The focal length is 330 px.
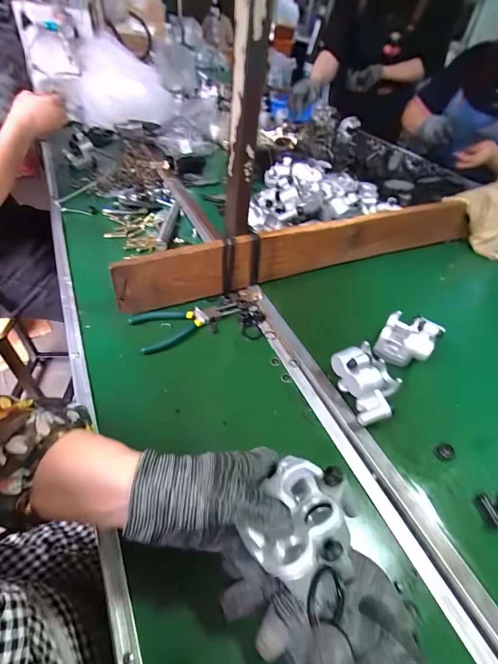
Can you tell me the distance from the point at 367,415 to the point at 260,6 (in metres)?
0.441

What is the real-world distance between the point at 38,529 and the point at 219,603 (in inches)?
10.27

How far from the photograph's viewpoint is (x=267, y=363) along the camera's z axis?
18.58 inches

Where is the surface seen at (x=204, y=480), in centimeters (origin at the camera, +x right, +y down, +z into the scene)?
(-3.0, 9.9, 22.2)

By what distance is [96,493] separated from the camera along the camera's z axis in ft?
0.735

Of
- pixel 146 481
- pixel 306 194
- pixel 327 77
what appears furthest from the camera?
pixel 327 77

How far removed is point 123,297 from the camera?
1.546ft

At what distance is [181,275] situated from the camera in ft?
1.627

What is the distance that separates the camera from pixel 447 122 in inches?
39.23

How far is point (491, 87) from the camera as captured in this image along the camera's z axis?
1.069 m

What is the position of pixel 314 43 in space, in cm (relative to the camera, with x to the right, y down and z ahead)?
(23.1, -102.2, 118.0)

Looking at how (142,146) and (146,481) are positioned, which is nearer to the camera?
(146,481)

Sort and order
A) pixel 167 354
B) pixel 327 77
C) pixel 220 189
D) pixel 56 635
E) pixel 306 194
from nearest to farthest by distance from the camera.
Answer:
pixel 56 635 → pixel 167 354 → pixel 306 194 → pixel 220 189 → pixel 327 77

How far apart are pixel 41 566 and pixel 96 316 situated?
1.026ft

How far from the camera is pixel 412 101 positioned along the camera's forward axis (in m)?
1.144

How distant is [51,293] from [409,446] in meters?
0.809

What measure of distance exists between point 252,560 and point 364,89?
5.061 ft

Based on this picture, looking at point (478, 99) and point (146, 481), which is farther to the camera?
point (478, 99)

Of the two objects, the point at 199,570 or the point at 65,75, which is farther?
the point at 65,75

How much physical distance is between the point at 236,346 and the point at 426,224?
0.488m

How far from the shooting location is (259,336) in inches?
20.12

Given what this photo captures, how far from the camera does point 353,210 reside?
24.92 inches

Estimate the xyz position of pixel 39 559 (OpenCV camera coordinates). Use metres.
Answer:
(-0.228, 0.248, 0.362)
